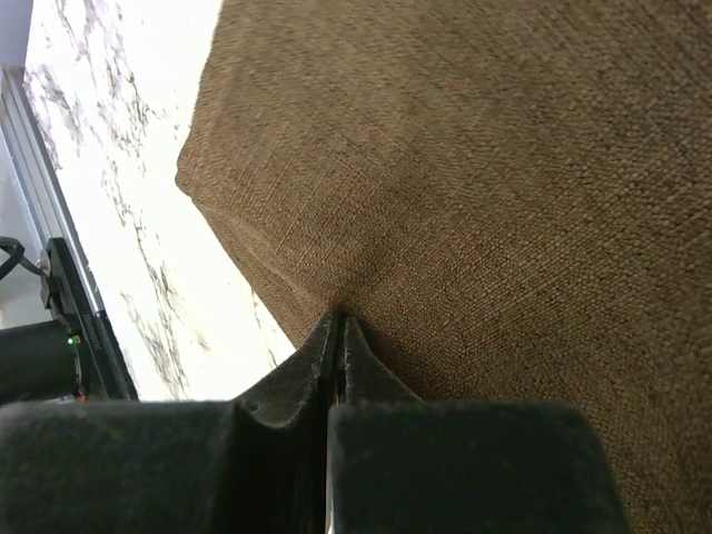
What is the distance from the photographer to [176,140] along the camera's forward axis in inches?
8.73

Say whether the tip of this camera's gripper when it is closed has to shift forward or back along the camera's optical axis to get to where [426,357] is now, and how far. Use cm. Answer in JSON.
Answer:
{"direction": "back", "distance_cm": 2.3}

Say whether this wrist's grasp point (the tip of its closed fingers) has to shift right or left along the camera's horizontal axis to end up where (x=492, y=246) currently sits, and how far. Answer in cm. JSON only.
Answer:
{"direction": "right", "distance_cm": 3.8}

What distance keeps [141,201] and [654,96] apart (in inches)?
10.14

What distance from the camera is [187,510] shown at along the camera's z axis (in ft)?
0.096

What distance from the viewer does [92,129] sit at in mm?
297

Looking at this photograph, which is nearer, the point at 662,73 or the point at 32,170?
the point at 662,73

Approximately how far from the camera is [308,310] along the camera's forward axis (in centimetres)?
16.3

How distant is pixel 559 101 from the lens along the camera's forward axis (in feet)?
0.296

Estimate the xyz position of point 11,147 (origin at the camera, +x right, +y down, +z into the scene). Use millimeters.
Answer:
(-364, -128, 450)

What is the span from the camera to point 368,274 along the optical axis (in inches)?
5.39

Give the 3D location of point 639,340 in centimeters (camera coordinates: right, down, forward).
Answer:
(5.7, 1.5, 8.9)

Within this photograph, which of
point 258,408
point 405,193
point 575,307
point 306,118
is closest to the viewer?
point 258,408

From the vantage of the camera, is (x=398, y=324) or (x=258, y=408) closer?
(x=258, y=408)

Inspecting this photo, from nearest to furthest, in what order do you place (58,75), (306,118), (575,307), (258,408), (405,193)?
(258,408)
(575,307)
(405,193)
(306,118)
(58,75)

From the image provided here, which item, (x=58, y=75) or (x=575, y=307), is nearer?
(x=575, y=307)

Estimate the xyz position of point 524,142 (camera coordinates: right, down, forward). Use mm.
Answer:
(37, -29, 98)

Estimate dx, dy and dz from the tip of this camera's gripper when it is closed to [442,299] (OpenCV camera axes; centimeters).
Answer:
(2.8, -1.1, -3.1)

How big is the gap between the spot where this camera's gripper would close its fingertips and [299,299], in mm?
24

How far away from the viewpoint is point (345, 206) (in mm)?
139

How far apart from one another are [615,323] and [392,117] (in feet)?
0.252

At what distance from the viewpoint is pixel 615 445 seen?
9.9 centimetres

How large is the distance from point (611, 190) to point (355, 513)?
0.083m

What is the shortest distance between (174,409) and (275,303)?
0.144 metres

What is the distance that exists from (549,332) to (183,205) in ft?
0.628

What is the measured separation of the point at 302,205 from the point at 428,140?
0.054 meters

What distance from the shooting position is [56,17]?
1.036 ft
